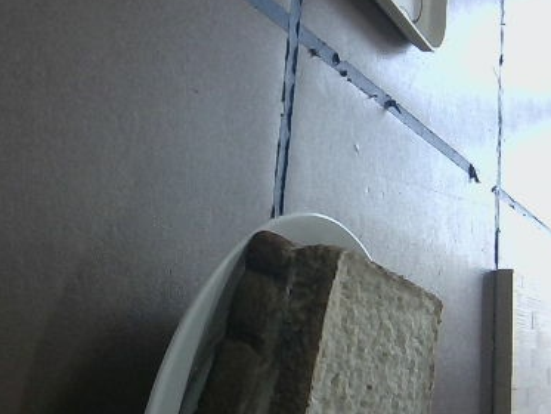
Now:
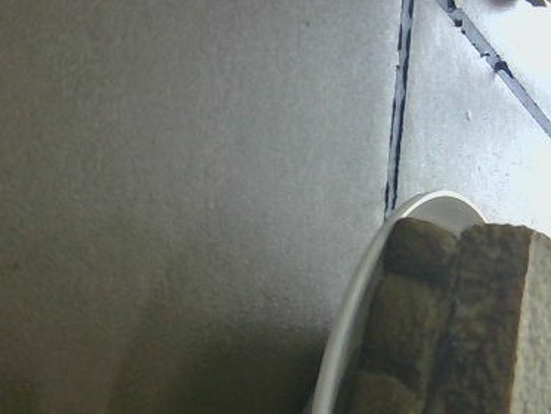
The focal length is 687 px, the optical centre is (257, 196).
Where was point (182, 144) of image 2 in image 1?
[90, 186]
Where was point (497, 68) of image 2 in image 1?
[386, 106]
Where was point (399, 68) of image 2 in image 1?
[283, 116]
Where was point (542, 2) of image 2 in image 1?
[429, 48]
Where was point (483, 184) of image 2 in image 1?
[374, 202]
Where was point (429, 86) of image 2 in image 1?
[313, 127]
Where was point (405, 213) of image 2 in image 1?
[262, 228]
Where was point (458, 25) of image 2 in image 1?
[344, 75]
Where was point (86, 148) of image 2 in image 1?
[16, 194]
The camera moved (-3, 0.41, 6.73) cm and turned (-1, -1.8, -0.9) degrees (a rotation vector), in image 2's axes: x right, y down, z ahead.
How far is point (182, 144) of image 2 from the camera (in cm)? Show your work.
In image 1: (90, 186)
Lens distortion: small
Corrected for the turn = (90, 186) rotated by (1, 1.8, 0.9) degrees = (113, 172)
Shift in x = 113 - 182 = -69 px
Pixels from centre = 113 - 257 = -144 px
Depth = (focal length · move right - pixels from centre · move ahead) / shift = (687 · (-3) - (-144) · 6.73) / (-69) = (-2061 - (-969.12)) / (-69) = -1091.88 / (-69) = 15.8 cm
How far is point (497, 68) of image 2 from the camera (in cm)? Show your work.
In image 1: (386, 106)
Lens distortion: small
Corrected for the turn = (386, 106) rotated by (1, 1.8, 0.9) degrees = (410, 95)
Shift in x = 410 - 497 = -87 px
Pixels from centre = 410 - 257 = 153 px
Depth = (focal length · move right - pixels from centre · move ahead) / shift = (687 · (-3) - 153 · 6.73) / (-87) = (-2061 - 1029.69) / (-87) = -3090.69 / (-87) = 35.5 cm
